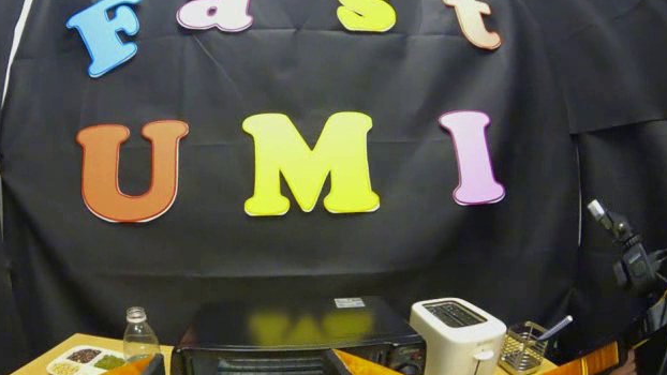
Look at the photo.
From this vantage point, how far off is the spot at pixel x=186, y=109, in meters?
Roughly 0.799m from the viewpoint.
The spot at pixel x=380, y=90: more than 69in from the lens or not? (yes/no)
No
